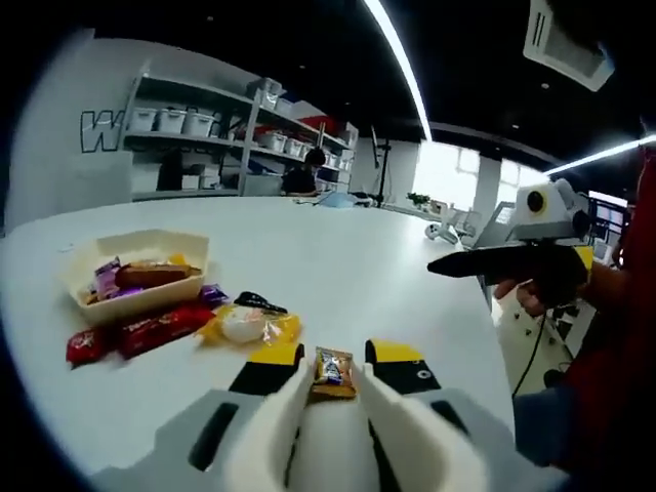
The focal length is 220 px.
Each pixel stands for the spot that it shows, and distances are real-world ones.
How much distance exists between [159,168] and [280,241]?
2177 millimetres

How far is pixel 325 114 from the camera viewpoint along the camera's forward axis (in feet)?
12.865

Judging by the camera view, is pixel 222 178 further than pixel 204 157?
Yes

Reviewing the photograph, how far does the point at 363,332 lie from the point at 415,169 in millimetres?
5529

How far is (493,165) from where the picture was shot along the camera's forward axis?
155.40 inches

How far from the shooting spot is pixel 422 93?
2839mm

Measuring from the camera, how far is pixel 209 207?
2.293 ft

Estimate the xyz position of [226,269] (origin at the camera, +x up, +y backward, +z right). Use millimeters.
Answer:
(-28, -255, -136)

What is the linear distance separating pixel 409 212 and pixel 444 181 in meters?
2.541

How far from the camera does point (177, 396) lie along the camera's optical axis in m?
0.077

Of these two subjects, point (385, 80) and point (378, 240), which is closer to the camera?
point (378, 240)

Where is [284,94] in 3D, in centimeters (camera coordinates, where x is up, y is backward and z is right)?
(259.3, -296.2, -80.9)

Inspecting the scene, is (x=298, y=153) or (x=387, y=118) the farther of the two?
(x=387, y=118)

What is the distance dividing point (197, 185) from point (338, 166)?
274.1cm

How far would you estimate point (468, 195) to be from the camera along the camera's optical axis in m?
4.357

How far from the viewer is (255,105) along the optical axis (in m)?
2.011

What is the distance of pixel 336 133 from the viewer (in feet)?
13.533

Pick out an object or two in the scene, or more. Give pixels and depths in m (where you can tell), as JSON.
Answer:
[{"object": "yellow-wrapped snack", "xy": [251, 325], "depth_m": 0.137}, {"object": "purple wrapper", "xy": [212, 294], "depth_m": 0.176}, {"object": "small orange-brown wrapped candy", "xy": [334, 373], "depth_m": 0.112}, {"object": "round white table", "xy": [339, 256], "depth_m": 0.375}, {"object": "beige container", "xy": [86, 294]}]
